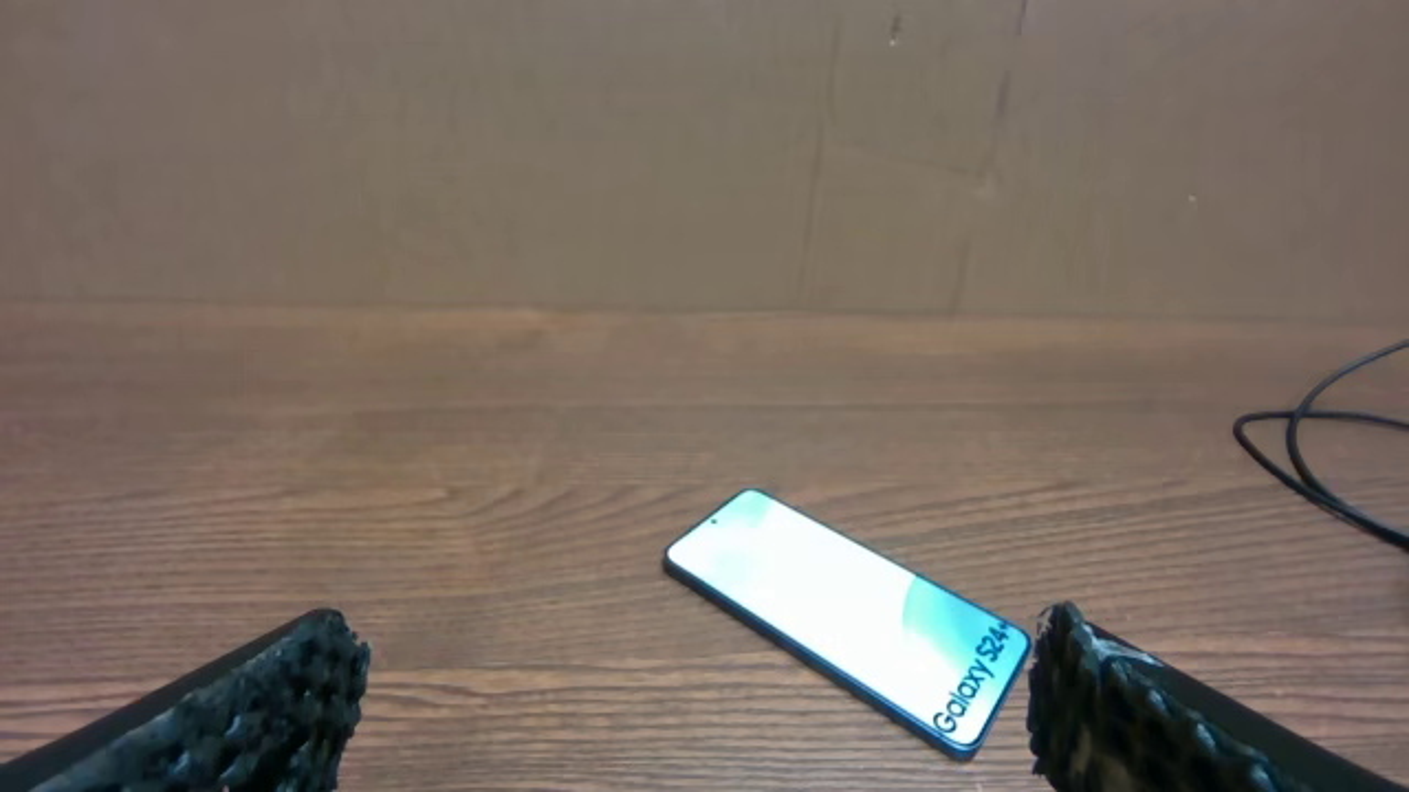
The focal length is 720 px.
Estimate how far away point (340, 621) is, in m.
0.093
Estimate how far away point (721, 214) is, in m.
0.597
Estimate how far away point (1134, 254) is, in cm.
64.8
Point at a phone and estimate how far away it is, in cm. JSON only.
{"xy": [908, 645], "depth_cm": 30.6}
